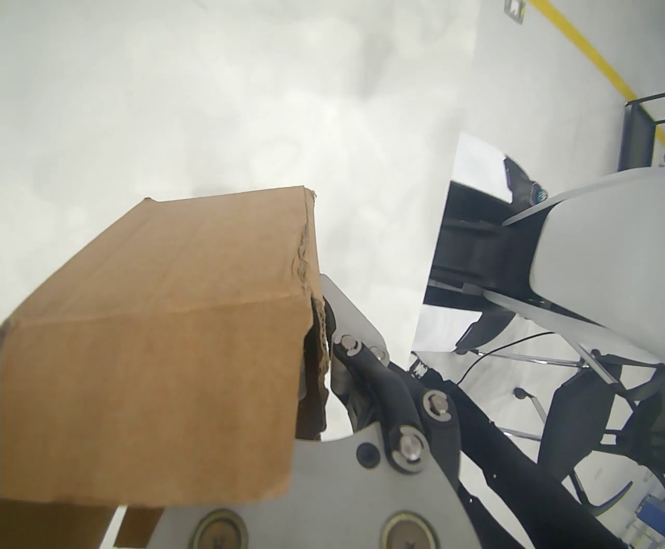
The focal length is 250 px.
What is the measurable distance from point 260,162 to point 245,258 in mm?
190

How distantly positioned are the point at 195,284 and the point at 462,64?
0.402 metres

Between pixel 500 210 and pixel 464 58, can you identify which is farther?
pixel 500 210

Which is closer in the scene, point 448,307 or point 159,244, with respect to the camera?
point 159,244

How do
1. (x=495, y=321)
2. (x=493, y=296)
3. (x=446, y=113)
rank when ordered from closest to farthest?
(x=446, y=113), (x=493, y=296), (x=495, y=321)

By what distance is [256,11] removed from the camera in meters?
0.205

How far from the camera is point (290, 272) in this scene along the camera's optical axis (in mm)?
68

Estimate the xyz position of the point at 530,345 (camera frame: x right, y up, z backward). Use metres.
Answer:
(1.204, -0.379, -1.351)

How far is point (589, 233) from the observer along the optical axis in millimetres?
280

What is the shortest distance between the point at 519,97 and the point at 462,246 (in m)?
0.962

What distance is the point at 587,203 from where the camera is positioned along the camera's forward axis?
0.297 metres

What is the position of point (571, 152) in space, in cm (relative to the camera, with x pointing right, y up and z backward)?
(135.6, 67.5, -121.5)

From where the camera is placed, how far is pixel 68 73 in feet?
0.553

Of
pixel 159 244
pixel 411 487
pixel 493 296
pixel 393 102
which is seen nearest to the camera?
pixel 411 487

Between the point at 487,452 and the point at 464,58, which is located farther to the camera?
the point at 487,452

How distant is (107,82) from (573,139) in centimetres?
193.2

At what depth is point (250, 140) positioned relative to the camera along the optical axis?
8.78 inches

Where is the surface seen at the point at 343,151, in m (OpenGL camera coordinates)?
(0.026, 0.132, -0.254)

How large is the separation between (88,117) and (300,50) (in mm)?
191

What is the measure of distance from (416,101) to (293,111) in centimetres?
14.7

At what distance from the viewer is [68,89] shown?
0.560 feet

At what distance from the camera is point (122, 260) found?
76mm

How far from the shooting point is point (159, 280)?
66mm
